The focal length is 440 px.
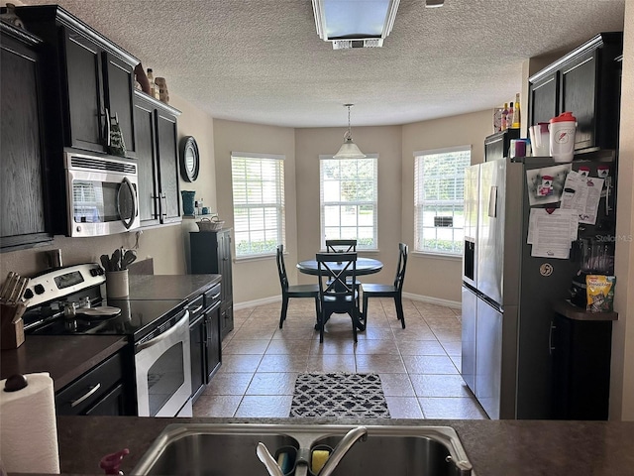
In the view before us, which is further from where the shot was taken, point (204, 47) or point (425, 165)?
point (425, 165)

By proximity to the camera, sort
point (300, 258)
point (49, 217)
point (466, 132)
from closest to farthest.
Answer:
point (49, 217) < point (466, 132) < point (300, 258)

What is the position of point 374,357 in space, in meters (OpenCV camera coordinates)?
(0.53, 1.09, 3.98)

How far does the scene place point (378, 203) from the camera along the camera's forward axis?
627 cm

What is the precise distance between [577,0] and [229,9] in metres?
1.85

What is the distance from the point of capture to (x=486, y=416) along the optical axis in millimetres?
2898

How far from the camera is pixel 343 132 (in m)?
6.25

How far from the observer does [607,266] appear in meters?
2.36

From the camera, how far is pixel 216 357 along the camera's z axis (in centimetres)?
354

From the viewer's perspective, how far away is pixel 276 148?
6.08 metres

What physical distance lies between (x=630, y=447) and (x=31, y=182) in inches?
88.2

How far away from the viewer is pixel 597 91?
244 cm

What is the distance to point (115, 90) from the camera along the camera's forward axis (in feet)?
8.02

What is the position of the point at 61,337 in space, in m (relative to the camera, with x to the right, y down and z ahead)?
(-1.12, 0.44, 1.90)

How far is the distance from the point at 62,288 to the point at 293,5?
194cm

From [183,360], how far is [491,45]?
287cm

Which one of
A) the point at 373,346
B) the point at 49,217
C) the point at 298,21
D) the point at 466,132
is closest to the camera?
the point at 49,217

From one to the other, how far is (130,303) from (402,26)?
7.53 feet

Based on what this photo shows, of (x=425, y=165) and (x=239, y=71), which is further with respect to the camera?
(x=425, y=165)

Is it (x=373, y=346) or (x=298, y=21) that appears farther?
(x=373, y=346)

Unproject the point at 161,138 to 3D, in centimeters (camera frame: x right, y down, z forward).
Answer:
(-117, -75, 330)

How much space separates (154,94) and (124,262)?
126cm

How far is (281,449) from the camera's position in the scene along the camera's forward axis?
1092 millimetres
